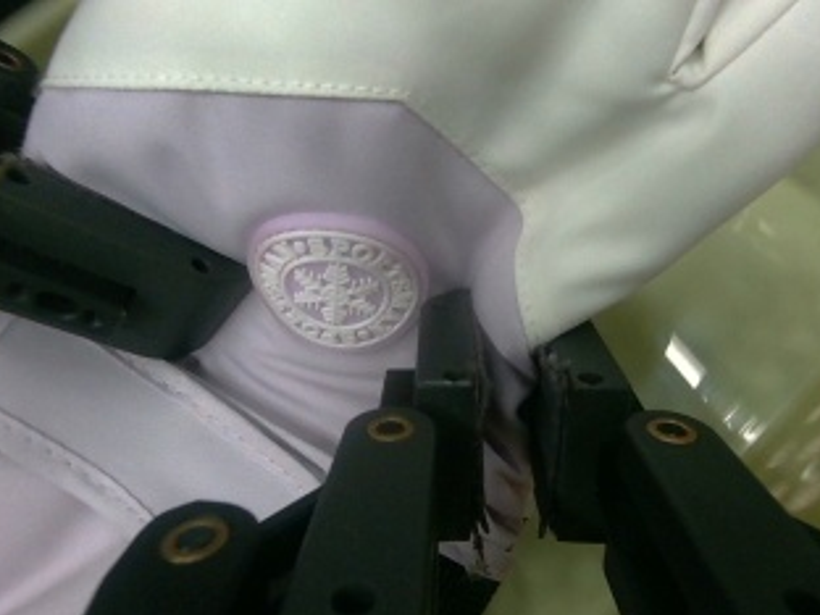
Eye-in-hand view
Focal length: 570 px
**Is the round embossed badge skinnier than 6 cm? True or false?**
True

**In this photo, which way must the round embossed badge travel vertically to reach the glove: up or down?**
Up

